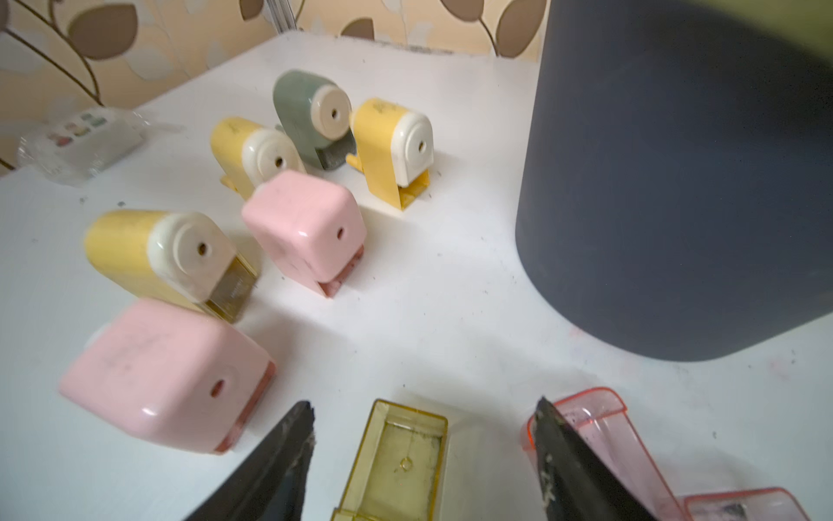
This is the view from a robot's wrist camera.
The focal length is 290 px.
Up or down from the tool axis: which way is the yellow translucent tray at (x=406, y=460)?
down
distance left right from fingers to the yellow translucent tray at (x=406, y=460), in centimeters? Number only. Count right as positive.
-1.1
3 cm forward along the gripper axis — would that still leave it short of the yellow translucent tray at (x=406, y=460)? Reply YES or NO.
YES
